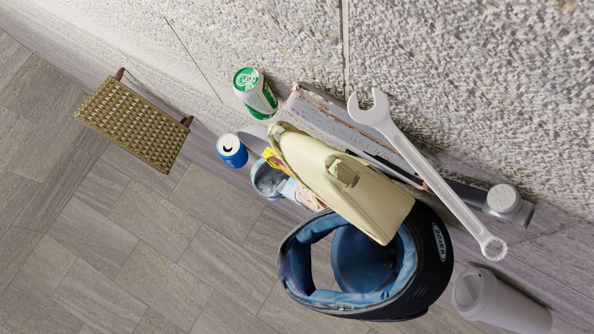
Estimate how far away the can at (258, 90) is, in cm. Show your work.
Edges: (238, 70), (273, 115)
Physical size ≈ 9.4 cm
Size in the image = √((273 - 238)² + (115 - 70)²) = 57 px
Focal length ≈ 430 px
Depth = focal length × physical size / size in the image = 430 × 9.4 / 57 = 70.9 cm
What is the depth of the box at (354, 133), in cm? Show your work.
Edges: (285, 101), (427, 186)
Physical size ≈ 22.0 cm
Size in the image = √((427 - 285)² + (186 - 101)²) = 165 px
Depth = focal length × physical size / size in the image = 430 × 22.0 / 165 = 57.3 cm
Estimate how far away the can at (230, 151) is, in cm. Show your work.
Edges: (220, 135), (244, 165)
Physical size ≈ 11.6 cm
Size in the image = √((244 - 220)² + (165 - 135)²) = 38 px
Depth = focal length × physical size / size in the image = 430 × 11.6 / 38 = 131.3 cm
